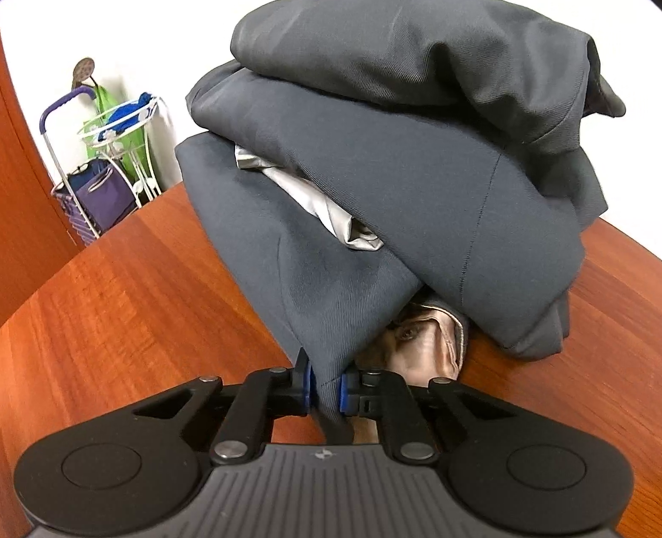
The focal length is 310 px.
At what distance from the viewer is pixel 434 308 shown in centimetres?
16.0

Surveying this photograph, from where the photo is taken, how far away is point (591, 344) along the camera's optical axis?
177 mm

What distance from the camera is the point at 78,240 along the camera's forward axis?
1.230 metres

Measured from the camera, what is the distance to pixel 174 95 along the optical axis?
0.811 m

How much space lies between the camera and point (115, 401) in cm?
17.5

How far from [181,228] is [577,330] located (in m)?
0.377

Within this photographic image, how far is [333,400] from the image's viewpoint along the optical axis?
10.4 centimetres

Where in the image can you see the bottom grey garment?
(291, 266)

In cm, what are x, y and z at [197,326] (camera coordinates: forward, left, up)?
(22.0, 9.9, -4.2)

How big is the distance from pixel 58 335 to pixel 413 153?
33.1 centimetres

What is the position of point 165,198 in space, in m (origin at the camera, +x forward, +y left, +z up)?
(0.352, 0.205, 0.089)

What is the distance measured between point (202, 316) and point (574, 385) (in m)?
0.278

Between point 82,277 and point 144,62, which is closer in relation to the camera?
point 82,277

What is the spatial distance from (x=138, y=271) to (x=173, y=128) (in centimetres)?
91.6

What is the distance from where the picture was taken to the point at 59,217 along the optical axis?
3.765ft

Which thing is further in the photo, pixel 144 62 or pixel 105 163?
pixel 105 163

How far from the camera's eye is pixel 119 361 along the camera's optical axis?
198mm

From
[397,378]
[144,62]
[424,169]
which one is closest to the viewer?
[397,378]
